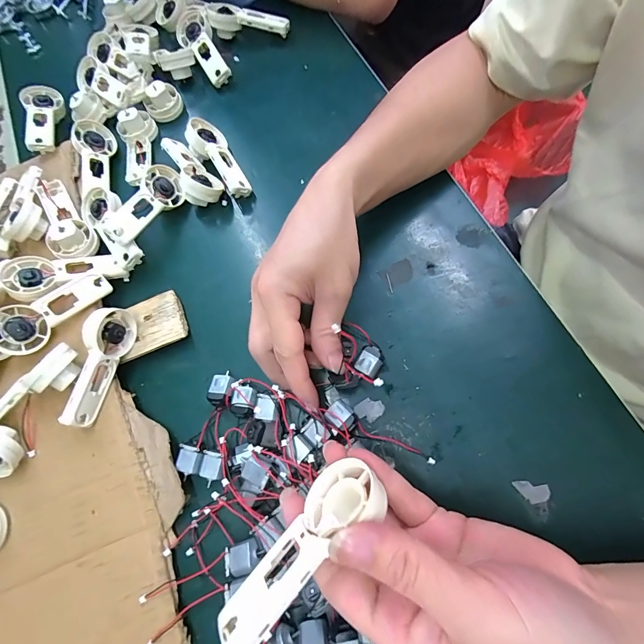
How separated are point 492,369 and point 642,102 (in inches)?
8.09

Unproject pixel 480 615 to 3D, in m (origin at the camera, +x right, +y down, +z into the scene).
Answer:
(0.056, 0.104, 0.125)

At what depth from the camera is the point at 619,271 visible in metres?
0.304

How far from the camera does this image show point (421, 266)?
1.029 ft

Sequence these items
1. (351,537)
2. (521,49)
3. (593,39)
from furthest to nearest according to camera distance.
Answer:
(521,49)
(593,39)
(351,537)

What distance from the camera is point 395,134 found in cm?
27.3

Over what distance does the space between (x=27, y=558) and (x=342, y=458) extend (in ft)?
0.851

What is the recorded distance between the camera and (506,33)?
28.0cm

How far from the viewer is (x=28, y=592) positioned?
0.837ft

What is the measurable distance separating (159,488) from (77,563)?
0.073m

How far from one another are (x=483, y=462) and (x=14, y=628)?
35.1cm

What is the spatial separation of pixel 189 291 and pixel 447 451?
0.835 feet

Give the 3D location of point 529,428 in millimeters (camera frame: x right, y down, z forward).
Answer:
(151, 78, 260)

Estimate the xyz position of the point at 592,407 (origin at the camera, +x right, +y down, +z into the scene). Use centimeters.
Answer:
(19.5, 6.2, 25.9)

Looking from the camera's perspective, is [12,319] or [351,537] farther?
[12,319]

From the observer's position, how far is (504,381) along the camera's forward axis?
27.5 cm

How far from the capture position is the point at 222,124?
39.7 centimetres

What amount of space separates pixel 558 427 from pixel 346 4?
48.0cm

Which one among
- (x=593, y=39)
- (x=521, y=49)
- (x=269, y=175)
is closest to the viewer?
(x=593, y=39)

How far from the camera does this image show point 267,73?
1.352ft

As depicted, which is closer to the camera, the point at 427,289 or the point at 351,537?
the point at 351,537

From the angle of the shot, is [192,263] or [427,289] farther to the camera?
[192,263]

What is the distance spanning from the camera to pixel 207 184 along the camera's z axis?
346mm
